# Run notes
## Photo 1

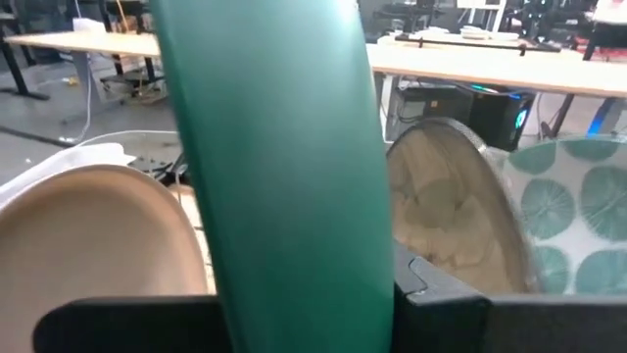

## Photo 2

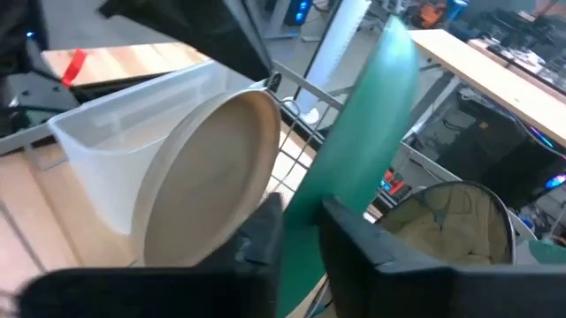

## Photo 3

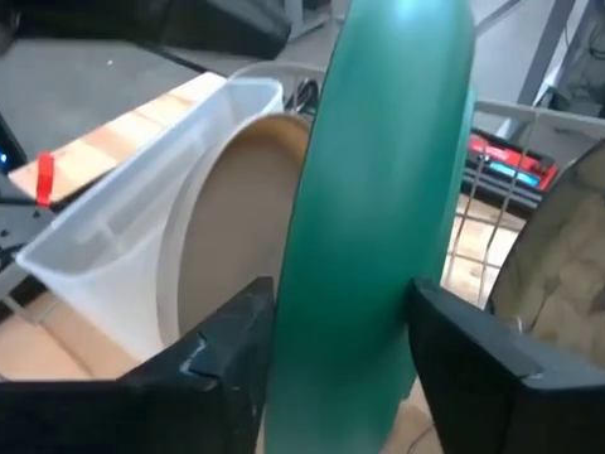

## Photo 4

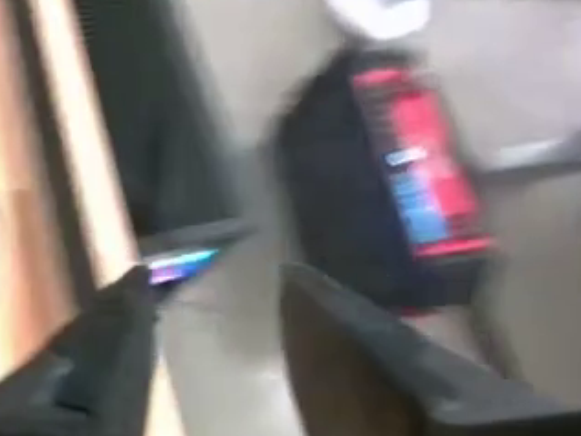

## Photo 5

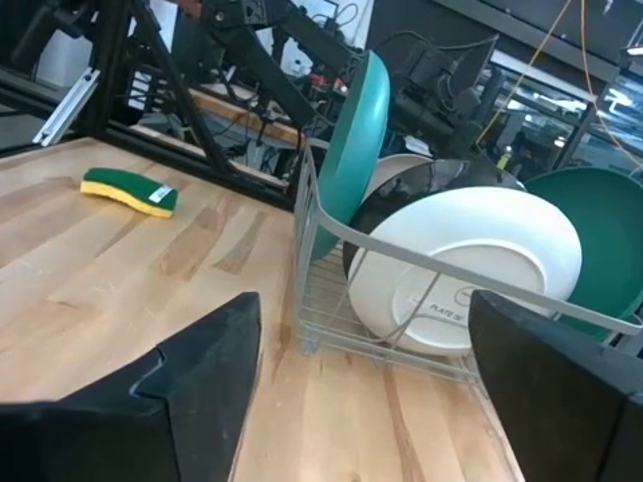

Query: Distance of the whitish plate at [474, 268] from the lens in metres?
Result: 0.36
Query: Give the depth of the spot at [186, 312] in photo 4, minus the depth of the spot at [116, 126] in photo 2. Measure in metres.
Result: 1.01
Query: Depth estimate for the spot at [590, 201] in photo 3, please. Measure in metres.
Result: 0.22
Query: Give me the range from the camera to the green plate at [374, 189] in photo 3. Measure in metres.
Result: 0.09
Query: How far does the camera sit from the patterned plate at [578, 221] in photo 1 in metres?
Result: 0.16
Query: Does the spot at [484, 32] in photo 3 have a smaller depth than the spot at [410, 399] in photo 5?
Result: No.
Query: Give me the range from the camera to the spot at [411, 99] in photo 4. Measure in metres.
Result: 1.20
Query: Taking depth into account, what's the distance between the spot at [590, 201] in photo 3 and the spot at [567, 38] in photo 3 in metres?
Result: 2.08
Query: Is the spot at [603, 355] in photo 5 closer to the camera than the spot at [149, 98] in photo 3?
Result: Yes.
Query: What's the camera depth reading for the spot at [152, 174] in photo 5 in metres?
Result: 0.67
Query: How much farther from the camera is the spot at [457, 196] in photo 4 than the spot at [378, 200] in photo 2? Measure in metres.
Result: 0.73
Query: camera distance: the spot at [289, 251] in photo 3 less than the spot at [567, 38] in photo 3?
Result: Yes.
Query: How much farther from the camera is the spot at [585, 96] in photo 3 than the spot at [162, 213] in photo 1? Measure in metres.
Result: 1.61
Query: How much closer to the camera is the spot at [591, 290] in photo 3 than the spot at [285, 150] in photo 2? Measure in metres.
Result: 0.26
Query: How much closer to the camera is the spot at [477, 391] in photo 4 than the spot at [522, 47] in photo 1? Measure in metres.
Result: 1.91
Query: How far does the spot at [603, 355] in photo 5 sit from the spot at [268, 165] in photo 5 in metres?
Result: 2.02
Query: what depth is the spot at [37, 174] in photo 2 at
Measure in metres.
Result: 0.30
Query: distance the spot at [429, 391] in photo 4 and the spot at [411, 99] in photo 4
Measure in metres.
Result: 1.18
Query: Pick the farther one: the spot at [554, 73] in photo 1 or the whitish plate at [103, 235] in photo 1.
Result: spot at [554, 73] in photo 1
